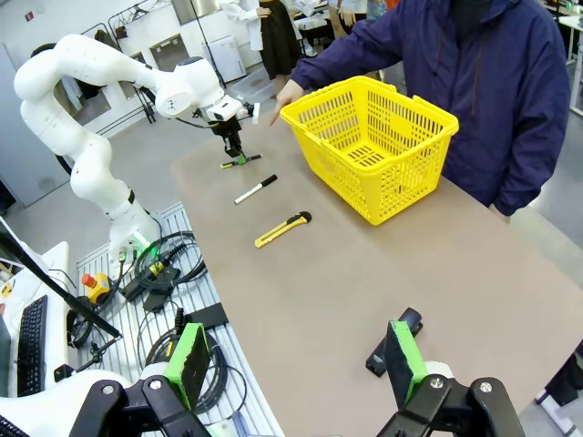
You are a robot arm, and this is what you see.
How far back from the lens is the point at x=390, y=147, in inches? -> 31.4 in
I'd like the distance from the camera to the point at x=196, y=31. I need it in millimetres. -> 3472 mm
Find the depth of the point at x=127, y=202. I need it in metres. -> 0.903 m
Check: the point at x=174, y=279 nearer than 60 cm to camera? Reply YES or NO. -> NO
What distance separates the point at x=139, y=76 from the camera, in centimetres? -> 70.5 cm
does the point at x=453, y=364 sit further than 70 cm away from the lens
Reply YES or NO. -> NO
